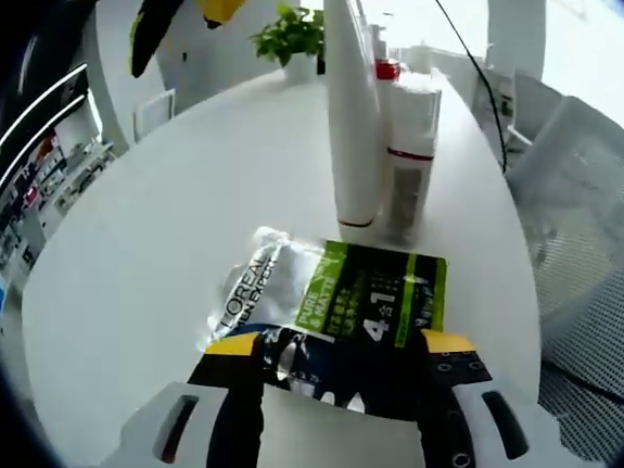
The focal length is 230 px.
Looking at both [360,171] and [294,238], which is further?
[294,238]

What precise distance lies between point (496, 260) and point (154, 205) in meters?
0.42

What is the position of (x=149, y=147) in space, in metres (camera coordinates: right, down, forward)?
(-0.533, -0.278, 0.568)

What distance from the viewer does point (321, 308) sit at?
0.15m

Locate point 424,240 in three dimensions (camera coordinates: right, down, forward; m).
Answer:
(0.094, 0.005, 0.175)

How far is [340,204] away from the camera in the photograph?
0.15 meters

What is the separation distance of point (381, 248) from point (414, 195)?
0.05 meters

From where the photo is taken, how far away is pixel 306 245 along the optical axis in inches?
7.37

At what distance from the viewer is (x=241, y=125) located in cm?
45.6

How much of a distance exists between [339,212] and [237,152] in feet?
0.88

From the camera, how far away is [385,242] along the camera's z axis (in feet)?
0.56

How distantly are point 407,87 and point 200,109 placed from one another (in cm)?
98.4

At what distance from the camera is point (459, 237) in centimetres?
17.0

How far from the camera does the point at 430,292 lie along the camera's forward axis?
0.462ft

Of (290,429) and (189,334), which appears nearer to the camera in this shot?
(290,429)

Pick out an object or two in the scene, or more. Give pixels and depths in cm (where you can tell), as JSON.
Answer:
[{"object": "red cap", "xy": [387, 70], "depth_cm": 11.3}, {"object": "mesh chair", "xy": [591, 219]}, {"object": "tall white tube", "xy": [353, 100], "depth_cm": 9.1}]

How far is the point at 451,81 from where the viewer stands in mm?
1347

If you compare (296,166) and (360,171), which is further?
(296,166)
